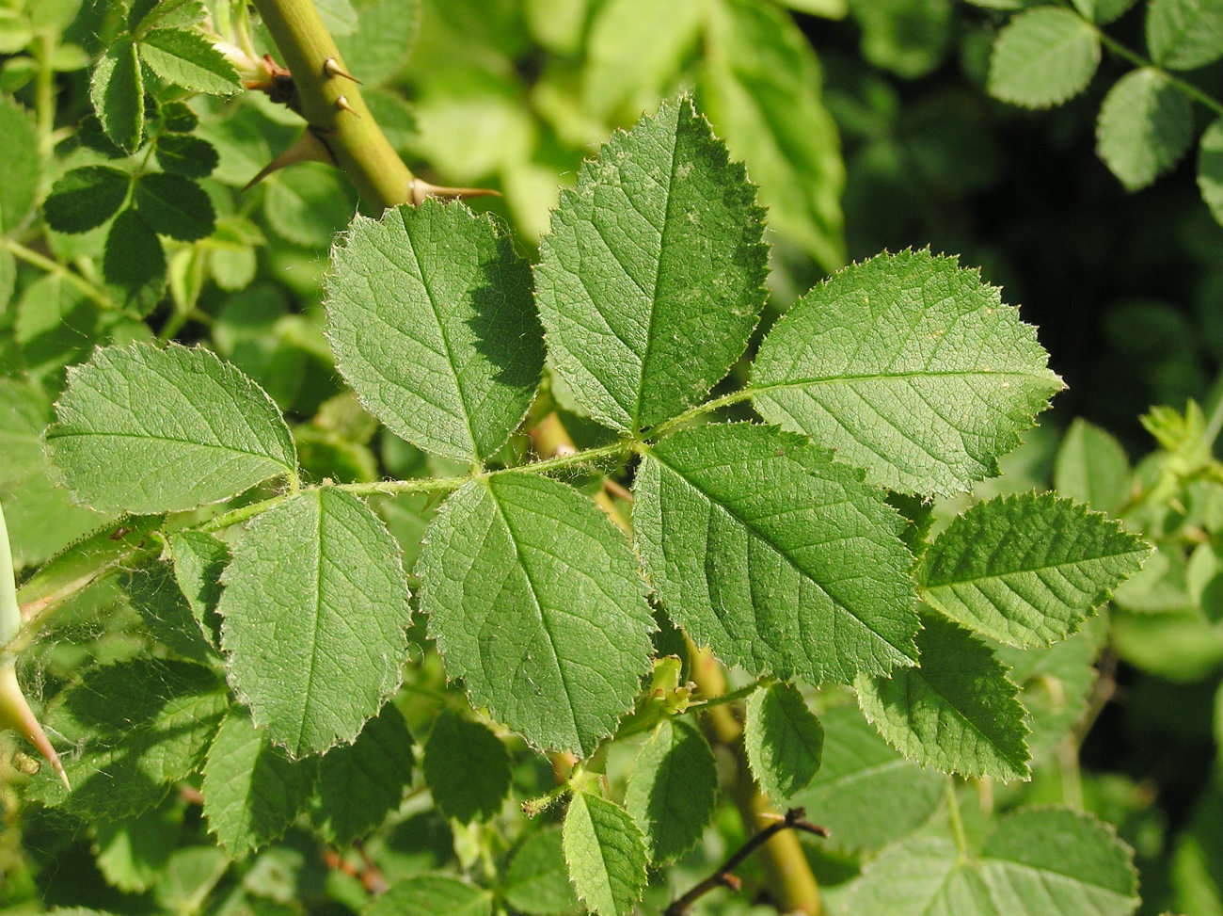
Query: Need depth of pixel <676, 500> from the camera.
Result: approx. 0.122 m
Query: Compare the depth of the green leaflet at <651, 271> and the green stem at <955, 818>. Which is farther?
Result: the green stem
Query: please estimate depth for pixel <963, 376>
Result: approx. 0.122 m
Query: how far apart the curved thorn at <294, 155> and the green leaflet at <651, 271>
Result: approx. 0.037 m
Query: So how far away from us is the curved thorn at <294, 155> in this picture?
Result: approx. 0.136 m
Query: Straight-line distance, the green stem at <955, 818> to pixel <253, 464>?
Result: approx. 0.086 m
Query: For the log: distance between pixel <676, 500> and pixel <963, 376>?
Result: approx. 0.026 m
